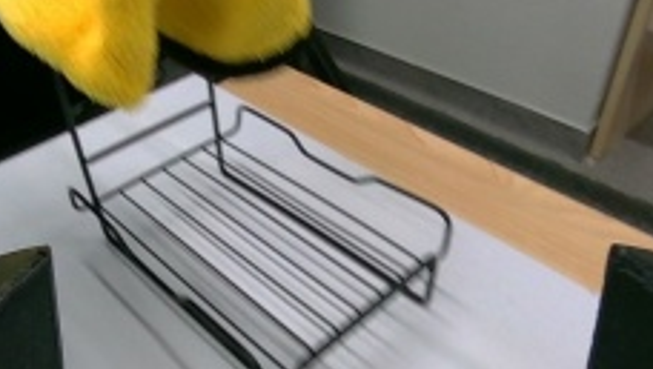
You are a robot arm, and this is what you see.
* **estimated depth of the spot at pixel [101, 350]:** 0.350m
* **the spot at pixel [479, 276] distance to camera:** 0.399m
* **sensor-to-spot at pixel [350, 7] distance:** 1.788m
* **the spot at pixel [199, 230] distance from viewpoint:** 0.432m
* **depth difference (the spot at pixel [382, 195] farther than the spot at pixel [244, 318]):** 0.097m
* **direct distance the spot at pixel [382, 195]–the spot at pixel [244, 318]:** 0.150m
